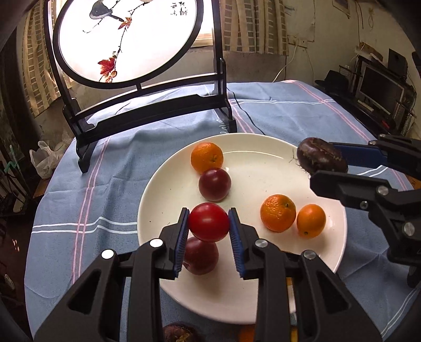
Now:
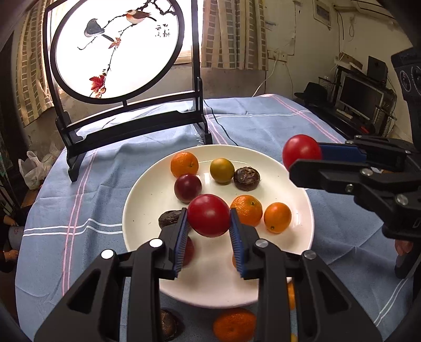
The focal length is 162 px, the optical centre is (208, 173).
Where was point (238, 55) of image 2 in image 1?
[257, 39]
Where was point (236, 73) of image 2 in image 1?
[256, 57]
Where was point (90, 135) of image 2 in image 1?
[102, 123]
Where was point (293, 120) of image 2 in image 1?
[319, 109]
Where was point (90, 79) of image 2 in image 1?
[98, 63]
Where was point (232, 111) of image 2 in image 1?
[256, 96]
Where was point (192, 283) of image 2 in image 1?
[216, 294]
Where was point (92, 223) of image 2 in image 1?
[103, 222]
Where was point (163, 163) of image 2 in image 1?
[182, 154]
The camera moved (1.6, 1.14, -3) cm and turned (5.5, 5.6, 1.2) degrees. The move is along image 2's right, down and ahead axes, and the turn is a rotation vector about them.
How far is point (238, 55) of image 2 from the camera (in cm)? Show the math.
Same point in image 1: (257, 39)
Lens distortion: too large to triangulate
Depth by eye ≈ 73.5 cm
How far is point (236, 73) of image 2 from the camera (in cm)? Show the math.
Same point in image 1: (256, 57)
Lens distortion: too large to triangulate
Depth by eye ≈ 94.3 cm
